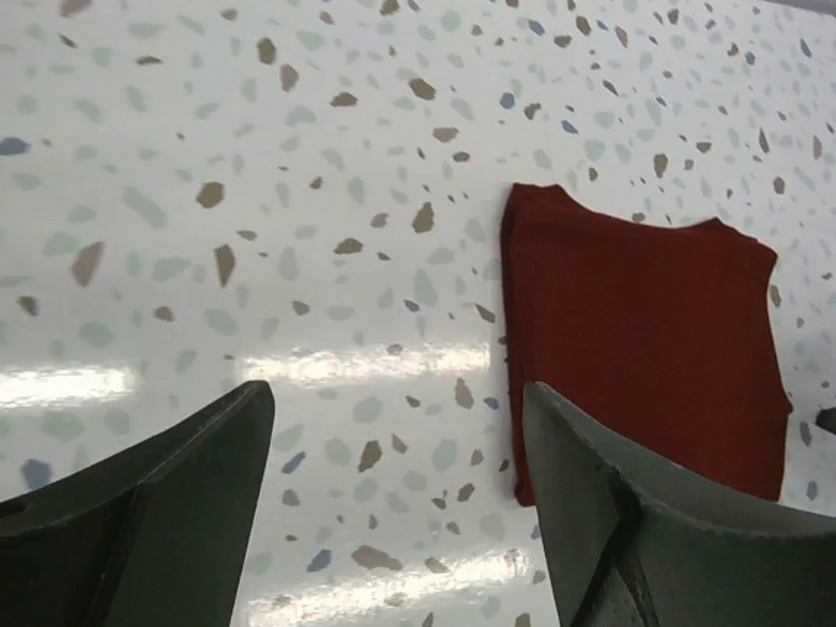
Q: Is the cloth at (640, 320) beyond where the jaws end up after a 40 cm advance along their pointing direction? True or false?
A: False
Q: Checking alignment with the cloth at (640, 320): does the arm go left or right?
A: Right
